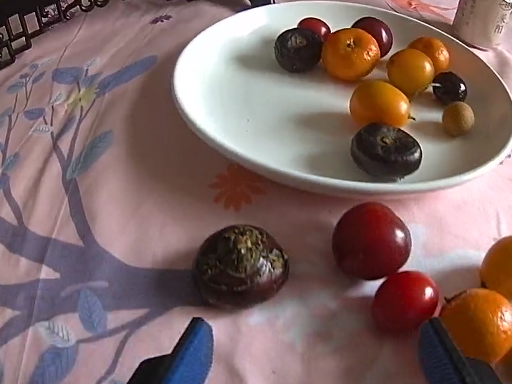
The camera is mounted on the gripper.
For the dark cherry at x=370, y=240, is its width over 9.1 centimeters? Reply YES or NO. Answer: NO
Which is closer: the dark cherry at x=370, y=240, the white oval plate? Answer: The dark cherry
